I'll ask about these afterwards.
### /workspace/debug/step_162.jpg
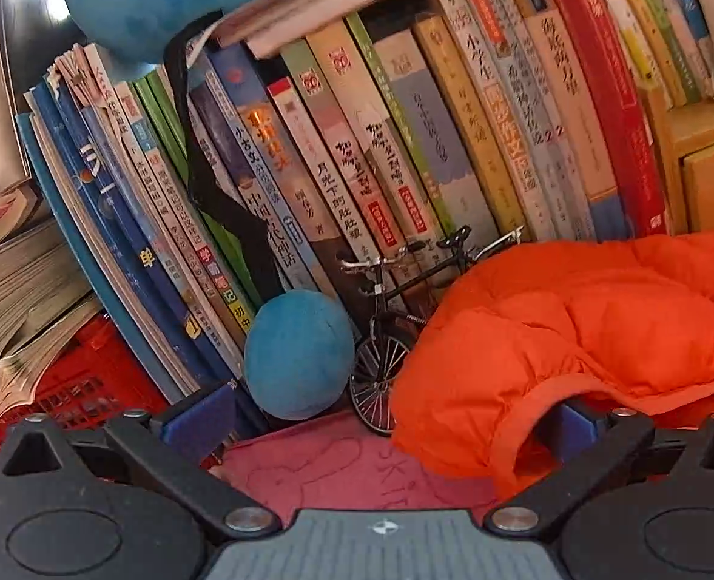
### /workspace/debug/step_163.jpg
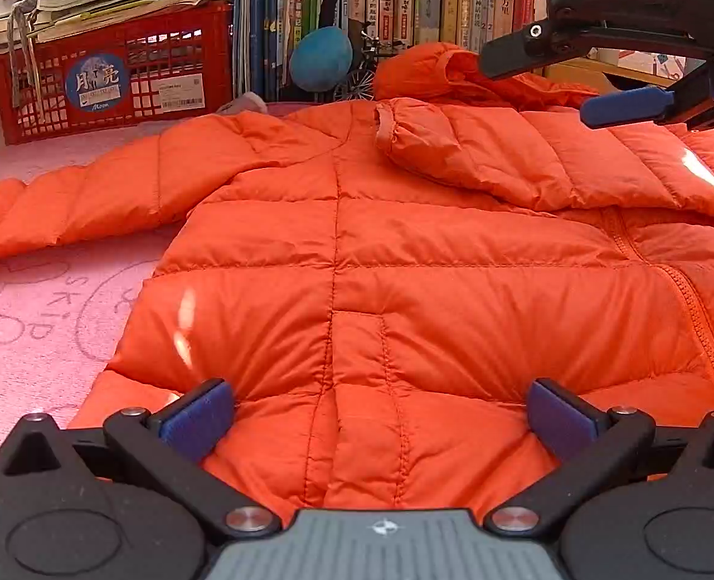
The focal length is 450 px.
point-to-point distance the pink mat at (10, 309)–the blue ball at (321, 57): 393 mm
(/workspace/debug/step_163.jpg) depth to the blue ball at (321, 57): 447 mm
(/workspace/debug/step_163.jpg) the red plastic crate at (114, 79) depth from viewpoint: 462 mm
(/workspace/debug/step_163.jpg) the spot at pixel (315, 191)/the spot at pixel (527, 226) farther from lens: The spot at pixel (315, 191)
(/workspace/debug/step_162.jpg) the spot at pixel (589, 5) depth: 187 mm
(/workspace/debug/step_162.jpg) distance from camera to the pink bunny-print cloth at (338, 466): 259 mm
